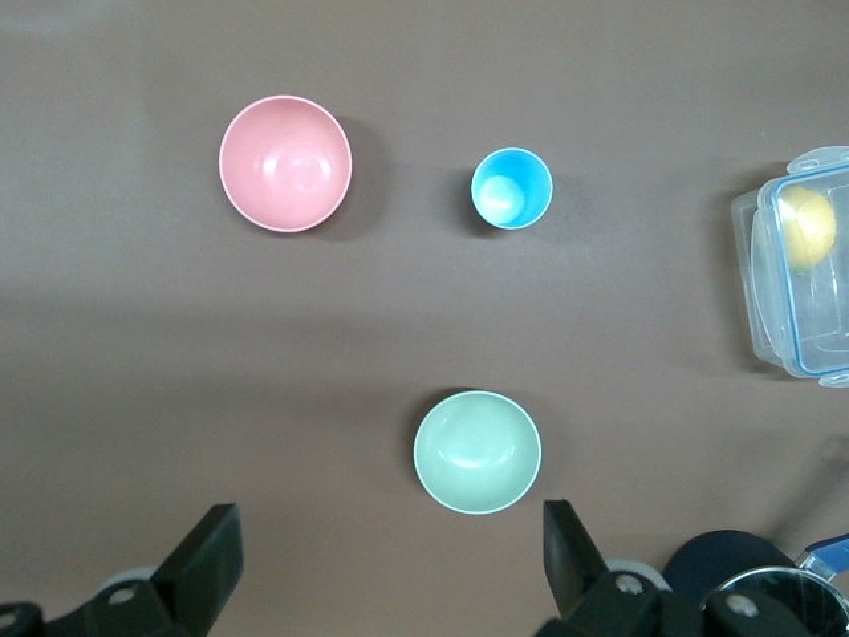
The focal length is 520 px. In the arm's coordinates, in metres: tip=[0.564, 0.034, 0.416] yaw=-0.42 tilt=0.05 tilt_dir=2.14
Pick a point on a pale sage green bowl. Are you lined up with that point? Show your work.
Pale sage green bowl: pixel (478, 453)
Going straight down, the gripper lands at: (430, 339)
Offset right in the picture ≈ 0.054 m
Offset up in the picture ≈ -0.131 m
Picture right, in the arm's axes = (cos(yaw), sin(yaw)) = (cos(-0.42), sin(-0.42)) = (0.913, -0.408)
Picture up, in the arm's axes = (-sin(yaw), cos(yaw)) = (0.408, 0.913)
Move = offset right × picture right + offset up × picture up = 0.054 × (0.913, -0.408) + (-0.131) × (0.408, 0.913) = (-0.004, -0.142) m
New position = tip + move = (0.564, 0.034) + (-0.004, -0.142) = (0.560, -0.108) m
Length of the move = √((-0.004)² + (-0.142)²) = 0.142 m
Lined up (within 0.02 m)? 0.142 ≥ 0.02, so no
